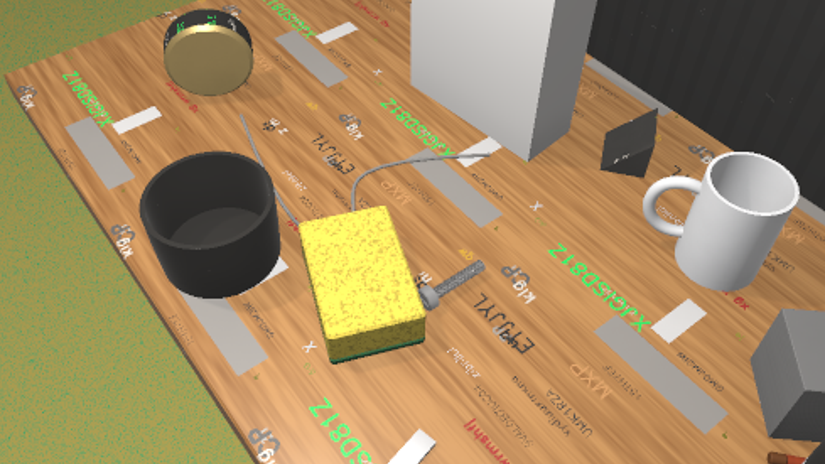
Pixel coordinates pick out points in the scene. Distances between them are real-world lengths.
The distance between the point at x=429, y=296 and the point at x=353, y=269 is 6.2 cm.
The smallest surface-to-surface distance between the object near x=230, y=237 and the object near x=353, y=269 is 1.7 cm.
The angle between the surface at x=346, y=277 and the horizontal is 0°.
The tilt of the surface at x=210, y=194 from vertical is 3°.
